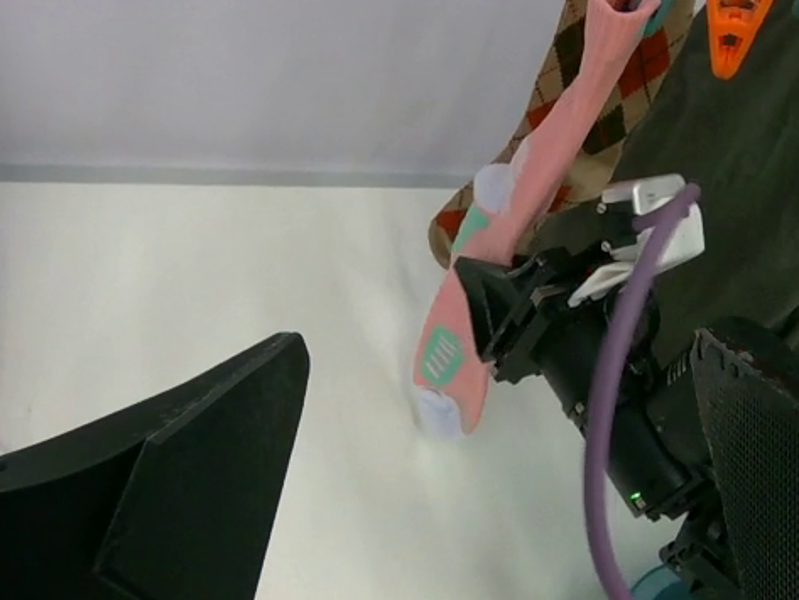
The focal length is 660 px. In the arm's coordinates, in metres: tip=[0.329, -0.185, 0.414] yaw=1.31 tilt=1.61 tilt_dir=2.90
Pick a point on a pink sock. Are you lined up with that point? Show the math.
Pink sock: at (522, 203)
Where the gripper would land if lowered straight down: below the picture
Gap right in the picture ≈ 0.070 m
Gap up in the picture ≈ 0.218 m
Picture right, in the arm's axes = (cos(yaw), sin(yaw)) = (cos(1.31), sin(1.31)) = (0.258, 0.966)
Picture up, in the arm's axes = (-sin(yaw), cos(yaw)) = (-0.966, 0.258)
Move = gap right * picture right + gap up * picture up = 0.070 * (0.258, 0.966) + 0.218 * (-0.966, 0.258) = (-0.193, 0.124) m
New position = tip + move = (0.329, -0.185) + (-0.193, 0.124) = (0.136, -0.061) m
Length of the move = sqrt((-0.193)^2 + 0.124^2) = 0.229 m
Lined up (within 0.02 m)? 0.229 >= 0.02, so no
